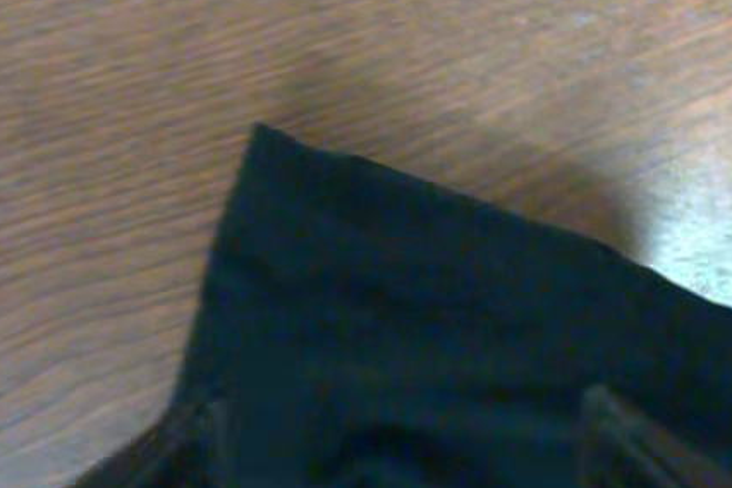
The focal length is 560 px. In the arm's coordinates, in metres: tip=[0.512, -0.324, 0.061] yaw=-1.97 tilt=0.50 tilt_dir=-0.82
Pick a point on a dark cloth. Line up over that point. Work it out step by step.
Dark cloth: at (423, 303)
Where the gripper would land: (353, 335)
Gap right in the picture ≈ 0.020 m
Gap up in the picture ≈ 0.009 m
Picture right, in the arm's axes = (cos(yaw), sin(yaw)) = (cos(-1.97), sin(-1.97)) = (-0.389, -0.921)
Picture up, in the arm's axes = (-sin(yaw), cos(yaw)) = (0.921, -0.389)
Move = gap right × picture right + gap up × picture up = 0.020 × (-0.389, -0.921) + 0.009 × (0.921, -0.389) = (0.001, -0.022) m
New position = tip + move = (0.512, -0.324) + (0.001, -0.022) = (0.513, -0.346) m
Length of the move = √(0.001² + (-0.022)²) = 0.022 m
Lined up to begin with (within 0.02 m)? 0.022 ≥ 0.02, so no
